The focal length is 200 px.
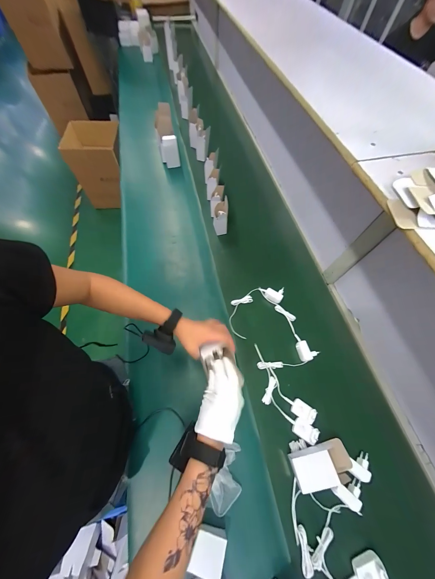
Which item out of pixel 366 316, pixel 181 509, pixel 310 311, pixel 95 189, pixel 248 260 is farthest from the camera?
pixel 95 189

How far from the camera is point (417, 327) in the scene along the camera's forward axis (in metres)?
0.59

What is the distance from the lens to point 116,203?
71.85 inches

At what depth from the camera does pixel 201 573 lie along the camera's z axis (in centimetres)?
40.7

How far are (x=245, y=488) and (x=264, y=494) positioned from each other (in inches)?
2.00

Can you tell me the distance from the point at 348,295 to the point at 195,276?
0.57 metres

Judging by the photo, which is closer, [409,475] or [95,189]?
[409,475]

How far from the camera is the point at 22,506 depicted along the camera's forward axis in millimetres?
351

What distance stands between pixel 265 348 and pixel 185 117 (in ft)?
4.79

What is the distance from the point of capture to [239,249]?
1.11 m

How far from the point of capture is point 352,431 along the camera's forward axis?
592mm

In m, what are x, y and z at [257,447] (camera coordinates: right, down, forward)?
(0.119, 0.477, 0.607)

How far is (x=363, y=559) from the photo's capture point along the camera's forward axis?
1.442 ft

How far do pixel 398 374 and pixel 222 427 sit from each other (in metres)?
0.61

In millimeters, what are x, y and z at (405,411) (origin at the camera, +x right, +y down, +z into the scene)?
(535, 349, 573)

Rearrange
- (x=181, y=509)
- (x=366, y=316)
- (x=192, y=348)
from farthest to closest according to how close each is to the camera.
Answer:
(x=366, y=316)
(x=192, y=348)
(x=181, y=509)

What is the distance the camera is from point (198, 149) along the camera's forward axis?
1.13 meters

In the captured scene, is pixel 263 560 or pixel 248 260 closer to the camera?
pixel 263 560

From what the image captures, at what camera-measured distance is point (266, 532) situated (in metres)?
0.49

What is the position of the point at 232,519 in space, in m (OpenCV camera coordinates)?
(0.039, 0.593, 0.517)

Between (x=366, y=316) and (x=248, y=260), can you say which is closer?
(x=366, y=316)

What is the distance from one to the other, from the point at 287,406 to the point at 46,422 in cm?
58.8

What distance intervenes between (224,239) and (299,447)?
2.980 feet
